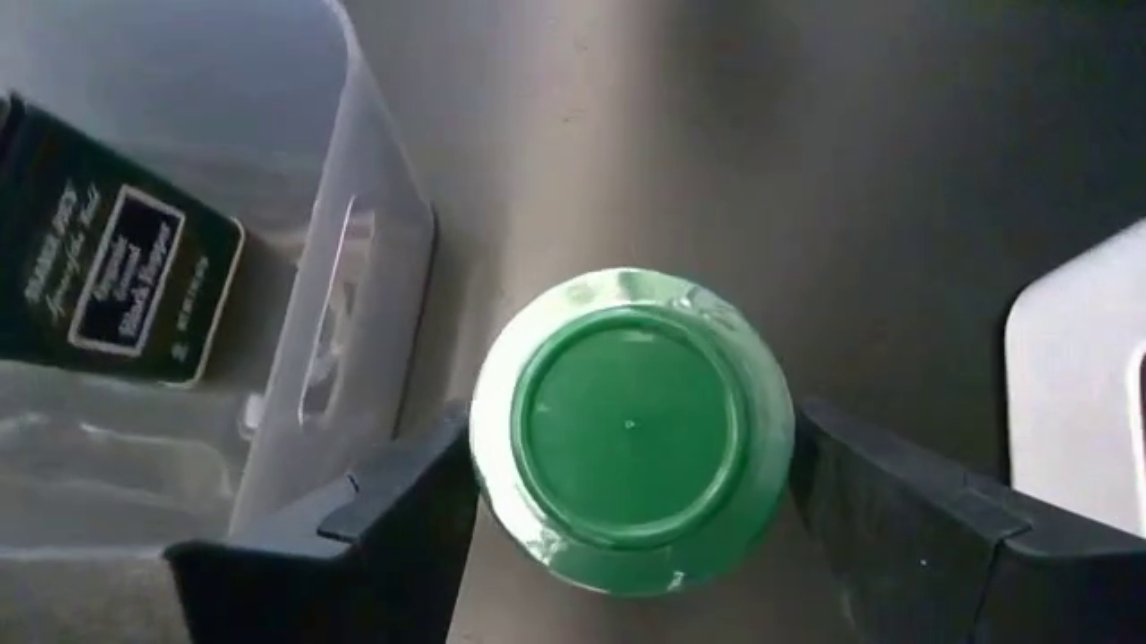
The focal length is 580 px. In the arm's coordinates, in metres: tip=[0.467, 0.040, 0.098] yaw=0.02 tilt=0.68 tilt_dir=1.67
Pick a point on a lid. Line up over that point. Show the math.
Lid: at (487, 469)
Spot straight below the gripper: (631, 428)
Error right in the picture ≈ -0.021 m
Error up in the picture ≈ -0.010 m
Picture right, in the arm's axes = (cos(yaw), sin(yaw)) = (cos(0.02), sin(0.02)) = (1.000, 0.020)
Picture up, in the arm's axes = (-sin(yaw), cos(yaw)) = (-0.020, 1.000)
Move = error right × picture right + error up × picture up = -0.021 × (1.000, 0.020) + (-0.010) × (-0.020, 1.000) = (-0.021, -0.010) m
New position = tip + move = (0.467, 0.040) + (-0.021, -0.010) = (0.446, 0.030) m
Length of the move = √((-0.021)² + (-0.010)²) = 0.023 m
Lined up before the move (within 0.02 m)? 0.023 ≥ 0.02, so no
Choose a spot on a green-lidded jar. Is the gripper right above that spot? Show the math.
Green-lidded jar: at (625, 421)
Spot straight below the gripper: (631, 428)
Error right in the picture ≈ -0.001 m
Error up in the picture ≈ -0.003 m
Picture right, in the arm's axes = (cos(yaw), sin(yaw)) = (cos(0.02), sin(0.02)) = (1.000, 0.020)
Picture up, in the arm's axes = (-sin(yaw), cos(yaw)) = (-0.020, 1.000)
Move = error right × picture right + error up × picture up = -0.001 × (1.000, 0.020) + (-0.003) × (-0.020, 1.000) = (-0.001, -0.003) m
New position = tip + move = (0.467, 0.040) + (-0.001, -0.003) = (0.466, 0.037) m
Length of the move = √((-0.001)² + (-0.003)²) = 0.003 m
Lined up (within 0.02 m)? 0.003 < 0.02, so yes
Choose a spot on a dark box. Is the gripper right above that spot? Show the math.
Dark box: at (108, 269)
Spot straight below the gripper: (631, 428)
Error right in the picture ≈ -0.134 m
Error up in the picture ≈ 0.046 m
Picture right, in the arm's axes = (cos(yaw), sin(yaw)) = (cos(0.02), sin(0.02)) = (1.000, 0.020)
Picture up, in the arm's axes = (-sin(yaw), cos(yaw)) = (-0.020, 1.000)
Move = error right × picture right + error up × picture up = -0.134 × (1.000, 0.020) + 0.046 × (-0.020, 1.000) = (-0.135, 0.043) m
New position = tip + move = (0.467, 0.040) + (-0.135, 0.043) = (0.332, 0.083) m
Length of the move = √((-0.135)² + 0.043²) = 0.142 m
Lined up (within 0.02 m)? 0.142 ≥ 0.02, so no
